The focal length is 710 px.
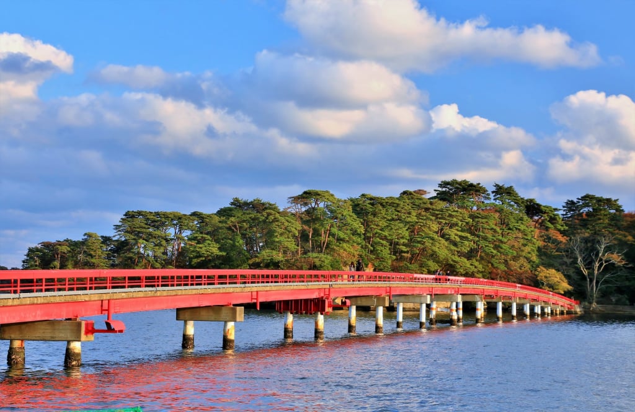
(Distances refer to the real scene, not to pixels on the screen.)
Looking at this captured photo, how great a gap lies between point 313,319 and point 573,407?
158ft

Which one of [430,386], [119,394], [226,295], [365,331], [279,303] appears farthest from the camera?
[365,331]

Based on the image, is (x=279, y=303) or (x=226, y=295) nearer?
(x=226, y=295)

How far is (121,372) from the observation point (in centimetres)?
3412

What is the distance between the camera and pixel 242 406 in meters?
27.5

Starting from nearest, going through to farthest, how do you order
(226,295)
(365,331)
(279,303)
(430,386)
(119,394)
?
(119,394) < (430,386) < (226,295) < (279,303) < (365,331)

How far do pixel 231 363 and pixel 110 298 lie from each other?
27.0 ft

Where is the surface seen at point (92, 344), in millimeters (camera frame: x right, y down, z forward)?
(-14806, 9108, 47031)

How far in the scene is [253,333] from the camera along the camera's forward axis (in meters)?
57.5

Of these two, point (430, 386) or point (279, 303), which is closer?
point (430, 386)

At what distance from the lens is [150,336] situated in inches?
2151

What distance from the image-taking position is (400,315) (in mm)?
66188

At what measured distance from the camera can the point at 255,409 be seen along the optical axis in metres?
27.2

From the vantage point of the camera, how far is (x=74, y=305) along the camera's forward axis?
1246 inches

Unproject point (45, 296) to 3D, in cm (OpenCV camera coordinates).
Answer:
(-1145, 381, 3008)

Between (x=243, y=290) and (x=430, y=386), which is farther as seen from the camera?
(x=243, y=290)

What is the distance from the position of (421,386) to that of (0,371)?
1976cm

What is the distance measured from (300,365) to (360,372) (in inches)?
137

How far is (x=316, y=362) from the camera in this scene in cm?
4022

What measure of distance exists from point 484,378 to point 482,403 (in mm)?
6723

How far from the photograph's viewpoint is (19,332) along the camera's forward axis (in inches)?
1249

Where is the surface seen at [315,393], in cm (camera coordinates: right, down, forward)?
(-7, 804, 3055)

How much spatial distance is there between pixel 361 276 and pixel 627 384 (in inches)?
1149
